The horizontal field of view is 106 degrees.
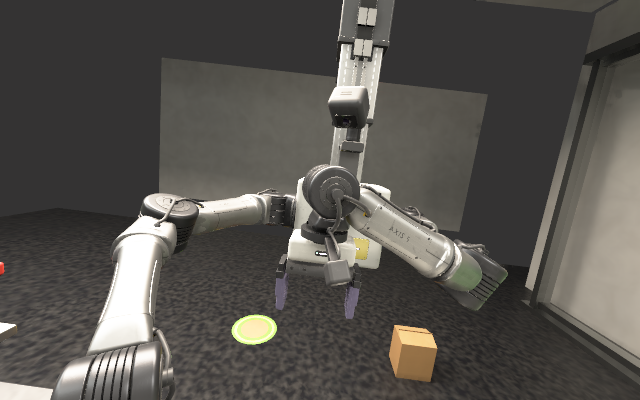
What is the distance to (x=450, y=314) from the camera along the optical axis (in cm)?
256.1

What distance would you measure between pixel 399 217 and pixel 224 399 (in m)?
1.67

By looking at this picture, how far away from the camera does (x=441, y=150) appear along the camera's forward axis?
6.40 metres

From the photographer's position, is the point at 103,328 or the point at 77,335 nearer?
the point at 103,328

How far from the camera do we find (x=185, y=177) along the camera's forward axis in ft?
22.18

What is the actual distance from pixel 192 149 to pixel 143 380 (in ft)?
24.23

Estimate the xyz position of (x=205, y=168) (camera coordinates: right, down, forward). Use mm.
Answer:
(-3141, -864, 6702)

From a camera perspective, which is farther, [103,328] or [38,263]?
[38,263]

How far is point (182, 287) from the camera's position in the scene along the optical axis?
2.47 m

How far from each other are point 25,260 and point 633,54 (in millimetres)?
6262

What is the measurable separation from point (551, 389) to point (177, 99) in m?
8.23

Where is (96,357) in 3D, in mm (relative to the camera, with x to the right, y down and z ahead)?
(-212, 149, 232)

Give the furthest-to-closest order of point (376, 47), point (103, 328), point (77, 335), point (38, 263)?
1. point (38, 263)
2. point (77, 335)
3. point (376, 47)
4. point (103, 328)

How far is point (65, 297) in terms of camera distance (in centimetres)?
210.8

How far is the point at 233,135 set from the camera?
6.54 m

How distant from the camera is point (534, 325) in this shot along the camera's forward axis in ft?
8.35

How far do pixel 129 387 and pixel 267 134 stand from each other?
6692 millimetres

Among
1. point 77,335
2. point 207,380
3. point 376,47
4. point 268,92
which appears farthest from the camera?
point 268,92

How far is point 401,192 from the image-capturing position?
659.7 cm

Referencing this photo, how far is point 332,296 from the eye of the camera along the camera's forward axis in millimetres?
2636

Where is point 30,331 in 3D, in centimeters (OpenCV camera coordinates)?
(-202.8, 92.1, 171.2)

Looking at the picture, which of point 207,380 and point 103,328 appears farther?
point 207,380

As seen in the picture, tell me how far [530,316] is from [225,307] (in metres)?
3.25
